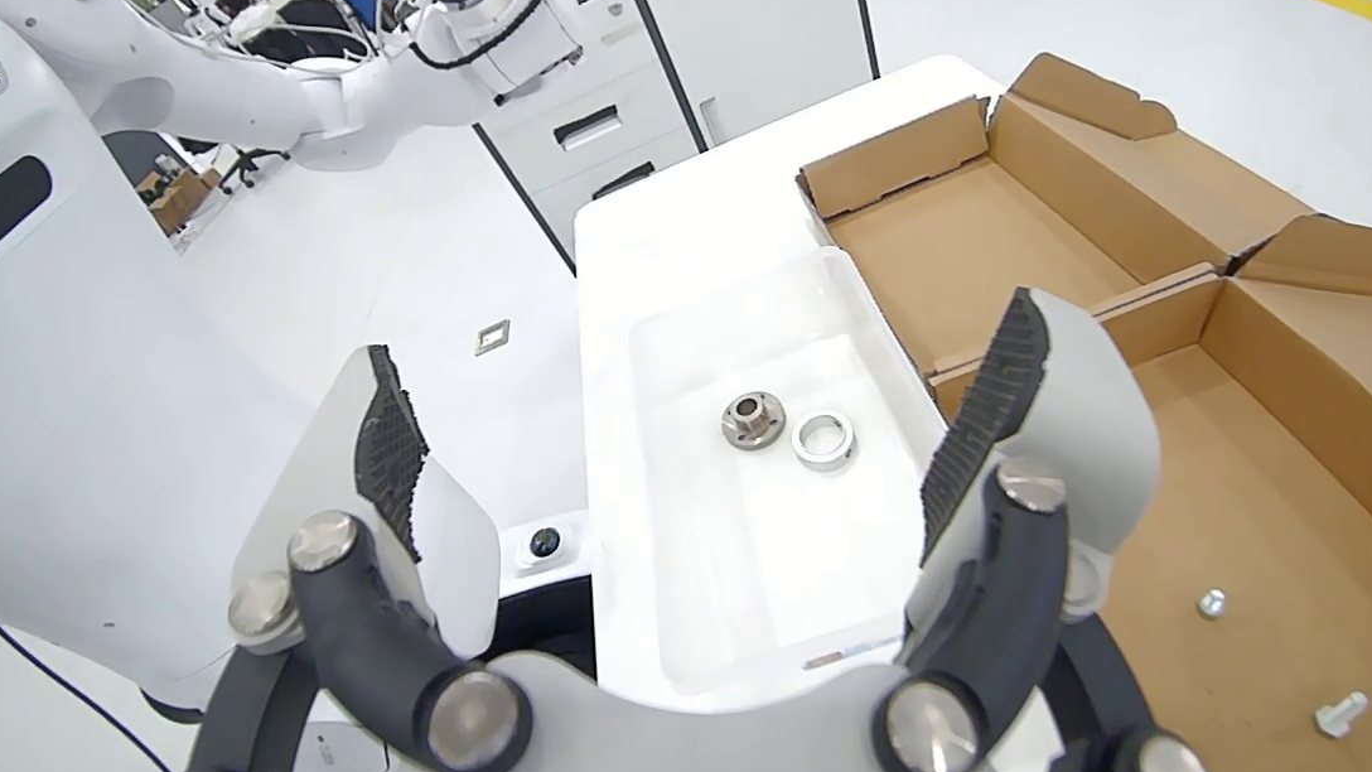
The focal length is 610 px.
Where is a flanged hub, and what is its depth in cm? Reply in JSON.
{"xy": [752, 419], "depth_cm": 50.6}
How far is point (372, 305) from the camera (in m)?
2.424
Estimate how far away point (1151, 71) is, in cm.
172.4
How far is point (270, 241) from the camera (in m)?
3.518
